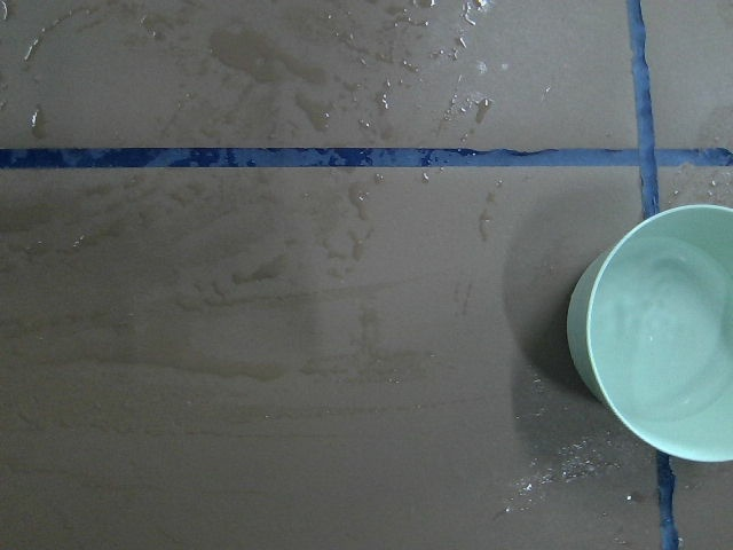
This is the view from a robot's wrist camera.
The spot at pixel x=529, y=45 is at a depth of 11.7 in.
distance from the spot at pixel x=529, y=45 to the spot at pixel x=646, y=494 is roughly 10.0 in
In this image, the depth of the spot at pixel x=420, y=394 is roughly 11.0 in.
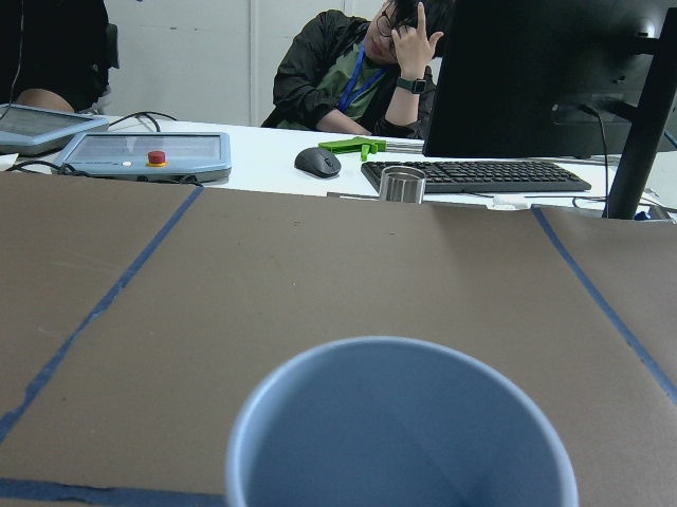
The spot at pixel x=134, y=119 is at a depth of 45.1 in.
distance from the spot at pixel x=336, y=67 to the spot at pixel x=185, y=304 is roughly 47.7 in
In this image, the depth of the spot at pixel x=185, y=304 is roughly 14.7 in.
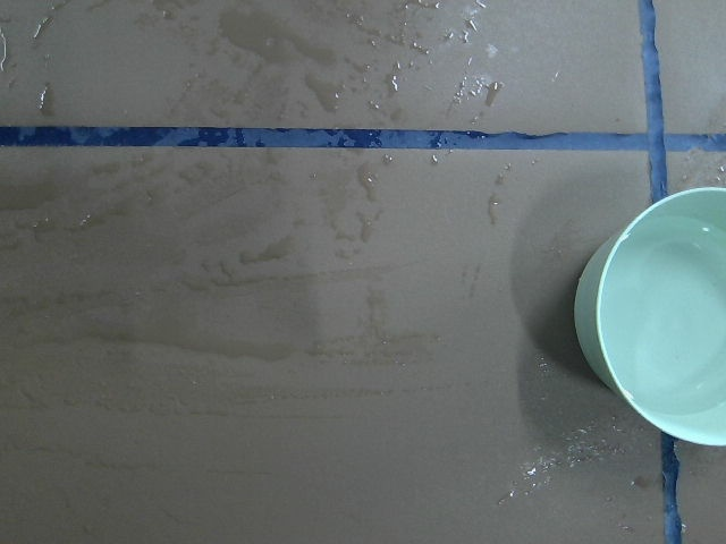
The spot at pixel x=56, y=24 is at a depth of 10.6 in.
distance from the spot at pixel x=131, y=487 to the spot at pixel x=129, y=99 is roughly 7.7 in
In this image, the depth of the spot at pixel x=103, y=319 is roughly 10.4 in.
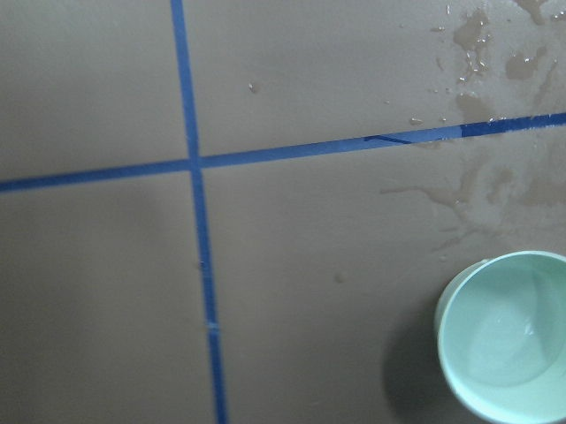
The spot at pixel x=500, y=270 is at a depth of 12.5 in.
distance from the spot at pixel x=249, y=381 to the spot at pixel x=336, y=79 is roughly 10.0 in
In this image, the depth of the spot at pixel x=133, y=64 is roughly 13.2 in.
